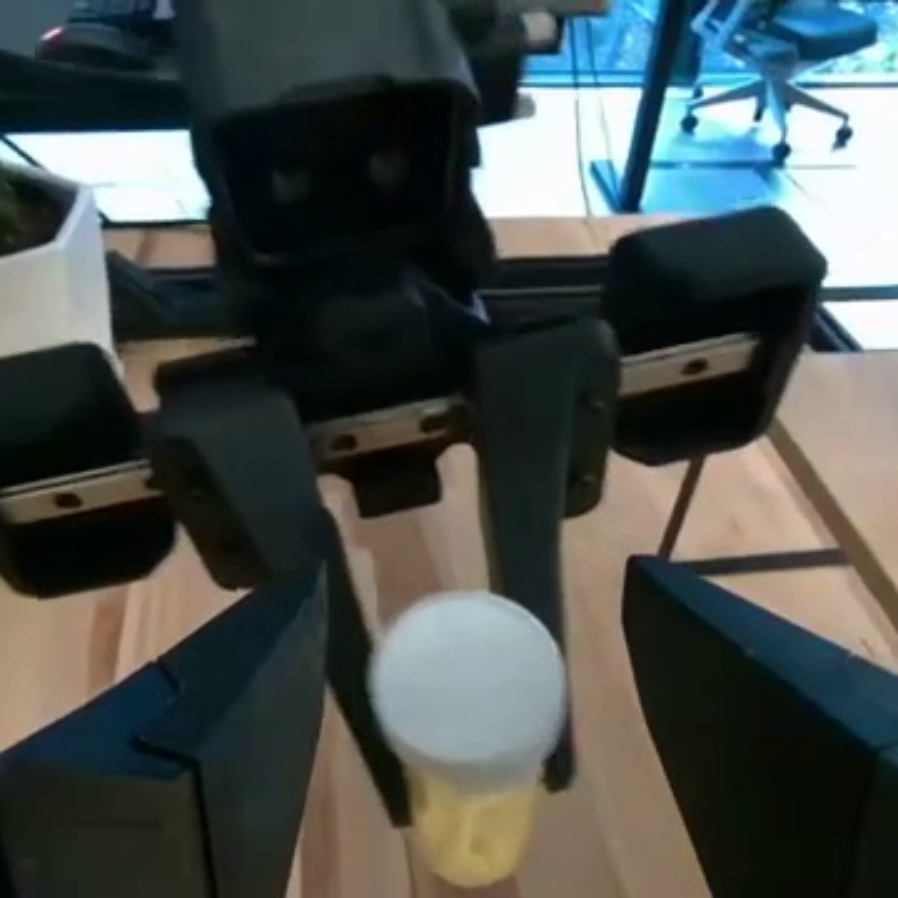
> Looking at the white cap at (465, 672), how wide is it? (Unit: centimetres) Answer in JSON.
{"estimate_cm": 2.7}
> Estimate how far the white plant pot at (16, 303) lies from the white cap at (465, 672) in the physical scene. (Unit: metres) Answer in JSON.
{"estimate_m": 0.409}
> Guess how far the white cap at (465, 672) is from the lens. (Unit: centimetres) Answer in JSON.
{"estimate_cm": 11.0}
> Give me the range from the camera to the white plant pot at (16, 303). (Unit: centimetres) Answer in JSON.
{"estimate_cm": 43.6}
